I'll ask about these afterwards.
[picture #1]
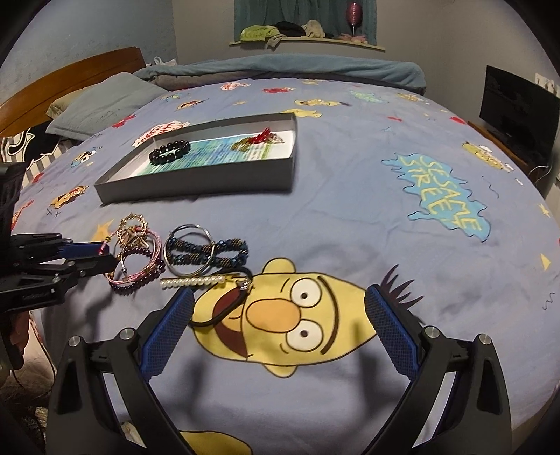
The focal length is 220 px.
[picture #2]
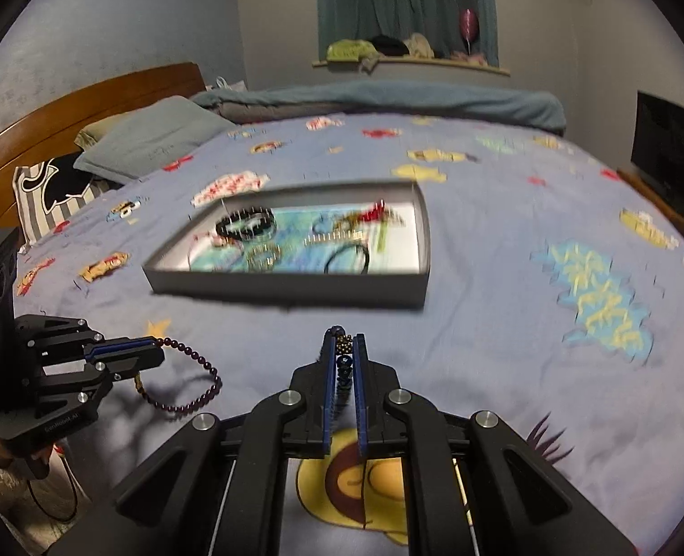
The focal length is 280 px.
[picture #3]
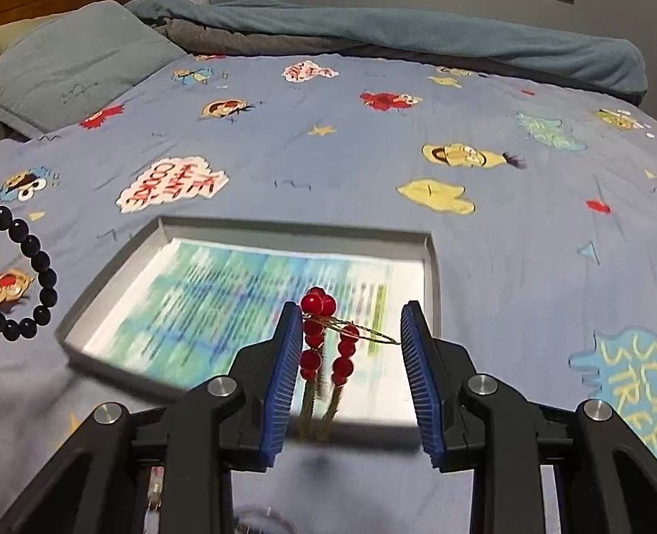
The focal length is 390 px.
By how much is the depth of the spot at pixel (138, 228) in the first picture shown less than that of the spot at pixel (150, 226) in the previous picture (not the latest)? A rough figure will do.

221mm

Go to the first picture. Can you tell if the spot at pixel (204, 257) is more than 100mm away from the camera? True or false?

true

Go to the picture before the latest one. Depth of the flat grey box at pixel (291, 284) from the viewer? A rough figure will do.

216mm

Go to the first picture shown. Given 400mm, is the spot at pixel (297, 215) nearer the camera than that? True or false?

true

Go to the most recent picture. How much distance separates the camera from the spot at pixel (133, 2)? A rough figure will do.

1138mm

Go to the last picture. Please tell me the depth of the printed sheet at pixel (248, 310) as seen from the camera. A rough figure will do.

331mm

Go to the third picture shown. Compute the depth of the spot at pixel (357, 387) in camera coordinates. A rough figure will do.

265mm

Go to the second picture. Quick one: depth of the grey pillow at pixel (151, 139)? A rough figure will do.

781mm

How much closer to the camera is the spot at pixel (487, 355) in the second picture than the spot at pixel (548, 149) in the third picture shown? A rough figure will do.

394mm

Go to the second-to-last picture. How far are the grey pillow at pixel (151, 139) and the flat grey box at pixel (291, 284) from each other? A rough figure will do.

1041mm

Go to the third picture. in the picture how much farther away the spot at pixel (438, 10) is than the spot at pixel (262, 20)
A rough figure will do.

726mm

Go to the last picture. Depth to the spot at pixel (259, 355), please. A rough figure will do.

92mm

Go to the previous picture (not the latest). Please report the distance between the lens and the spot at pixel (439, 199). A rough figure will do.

354mm

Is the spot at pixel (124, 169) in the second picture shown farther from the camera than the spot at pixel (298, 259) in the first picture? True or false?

true

